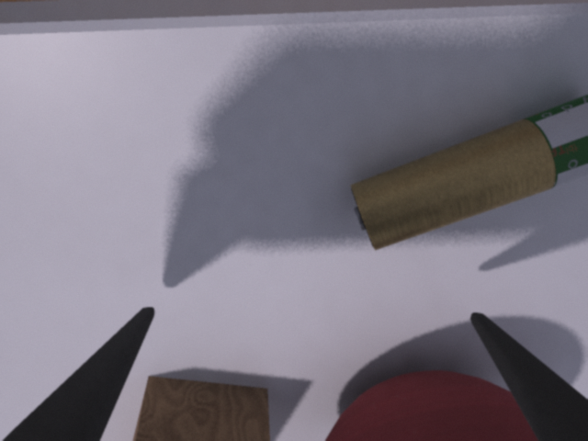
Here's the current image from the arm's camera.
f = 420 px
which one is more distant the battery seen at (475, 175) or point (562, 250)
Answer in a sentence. Comparing the battery seen at (475, 175) with point (562, 250), the object at greater depth is point (562, 250).
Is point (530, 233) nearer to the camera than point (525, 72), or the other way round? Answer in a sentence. From the camera's viewpoint, the closer of point (525, 72) and point (530, 233) is point (525, 72).
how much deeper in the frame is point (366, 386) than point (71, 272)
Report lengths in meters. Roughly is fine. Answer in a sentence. From the viewpoint, point (366, 386) is farther than point (71, 272) by approximately 0.06 m.
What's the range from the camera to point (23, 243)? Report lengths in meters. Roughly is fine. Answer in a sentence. The distance from the camera to point (23, 243) is 0.13 m.
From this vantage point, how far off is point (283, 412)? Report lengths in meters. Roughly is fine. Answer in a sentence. In this image, the depth of point (283, 412) is roughly 0.21 m.
